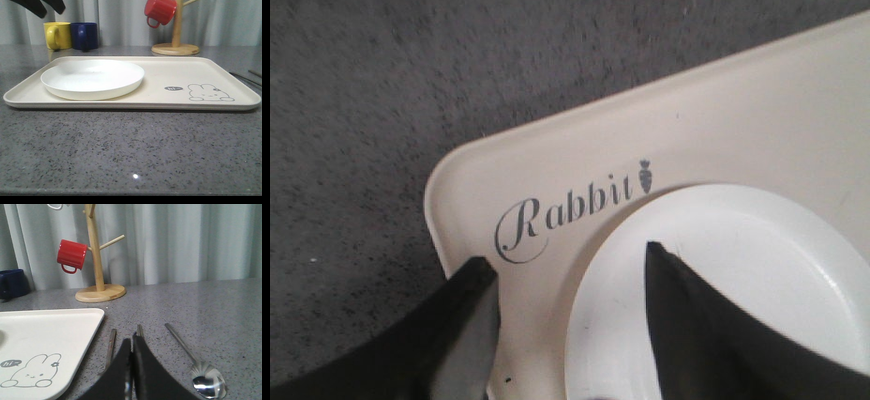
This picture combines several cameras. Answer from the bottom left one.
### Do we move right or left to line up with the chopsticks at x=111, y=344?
Left

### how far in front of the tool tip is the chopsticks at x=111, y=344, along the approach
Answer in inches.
Roughly 7.4 in

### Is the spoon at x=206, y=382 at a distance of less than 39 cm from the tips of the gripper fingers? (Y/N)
Y

